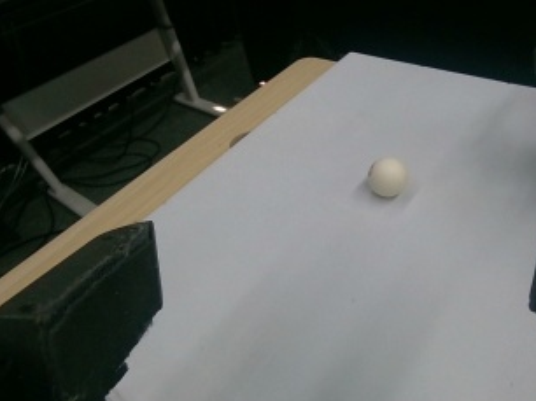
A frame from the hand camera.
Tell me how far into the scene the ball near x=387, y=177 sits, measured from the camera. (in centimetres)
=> 37.2 centimetres
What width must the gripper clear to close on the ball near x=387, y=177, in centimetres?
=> 3.9 centimetres
